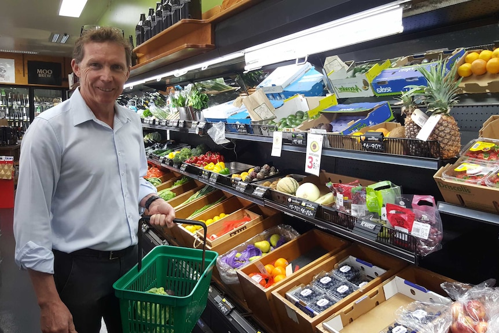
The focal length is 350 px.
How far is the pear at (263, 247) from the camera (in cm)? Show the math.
Endpoints: (254, 246), (270, 246)
True size: about 11.6 cm
Size in pixels = 270 - 254 = 16 px
Distance = focal length * true size / size in pixels = 350 * 11.6 / 16 = 253.8 cm
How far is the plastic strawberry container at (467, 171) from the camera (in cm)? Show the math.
Endpoints: (442, 177), (498, 164)
True size: about 21.0 cm
Size in pixels = sqrt((498 - 442)^2 + (177 - 164)^2) = 57 px
Distance = focal length * true size / size in pixels = 350 * 21.0 / 57 = 128.9 cm
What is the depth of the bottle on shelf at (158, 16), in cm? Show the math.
Endpoints: (160, 2), (158, 33)
True size: about 30.4 cm
Size in pixels = sqrt((160 - 158)^2 + (33 - 2)^2) = 31 px
Distance = focal length * true size / size in pixels = 350 * 30.4 / 31 = 343.2 cm
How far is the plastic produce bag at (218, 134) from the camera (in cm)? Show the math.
Endpoints: (214, 123), (221, 144)
True size: about 18.0 cm
Size in pixels = sqrt((221 - 214)^2 + (144 - 123)^2) = 22 px
Distance = focal length * true size / size in pixels = 350 * 18.0 / 22 = 286.4 cm
